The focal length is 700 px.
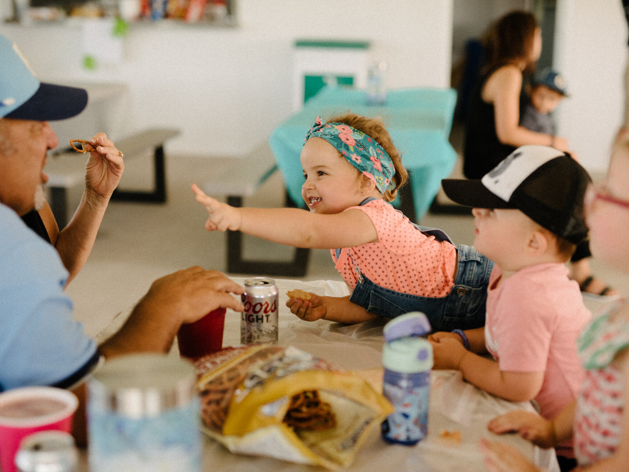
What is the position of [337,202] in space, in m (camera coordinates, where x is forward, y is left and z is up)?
(1.69, -0.06, 0.08)

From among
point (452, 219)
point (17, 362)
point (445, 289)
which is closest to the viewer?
point (17, 362)

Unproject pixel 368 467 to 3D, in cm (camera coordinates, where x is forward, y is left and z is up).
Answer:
(101, -8, -33)

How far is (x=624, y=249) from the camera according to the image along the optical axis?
0.92m

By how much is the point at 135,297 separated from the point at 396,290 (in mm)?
2079

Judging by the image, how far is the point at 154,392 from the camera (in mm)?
701

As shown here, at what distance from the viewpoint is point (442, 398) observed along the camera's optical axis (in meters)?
1.22

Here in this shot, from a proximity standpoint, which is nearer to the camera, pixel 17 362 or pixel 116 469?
pixel 116 469

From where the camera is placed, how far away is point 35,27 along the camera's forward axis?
702cm

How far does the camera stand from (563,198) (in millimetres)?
1246

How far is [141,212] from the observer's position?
5.04 meters

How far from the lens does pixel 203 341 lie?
1280 mm

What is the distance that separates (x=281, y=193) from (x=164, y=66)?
2.37 m

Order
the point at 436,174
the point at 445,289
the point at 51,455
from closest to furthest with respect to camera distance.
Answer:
the point at 51,455 → the point at 445,289 → the point at 436,174

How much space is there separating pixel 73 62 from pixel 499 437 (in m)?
6.87

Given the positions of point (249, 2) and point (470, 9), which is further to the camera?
point (470, 9)

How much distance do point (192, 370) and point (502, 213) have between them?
29.9 inches

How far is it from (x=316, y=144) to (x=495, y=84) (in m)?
2.23

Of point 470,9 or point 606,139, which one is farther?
point 470,9

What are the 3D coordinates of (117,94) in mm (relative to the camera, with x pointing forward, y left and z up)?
(5788, 1607, 1154)

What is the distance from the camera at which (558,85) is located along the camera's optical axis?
3.68 m

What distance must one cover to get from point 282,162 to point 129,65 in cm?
408

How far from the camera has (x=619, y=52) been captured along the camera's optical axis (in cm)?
618
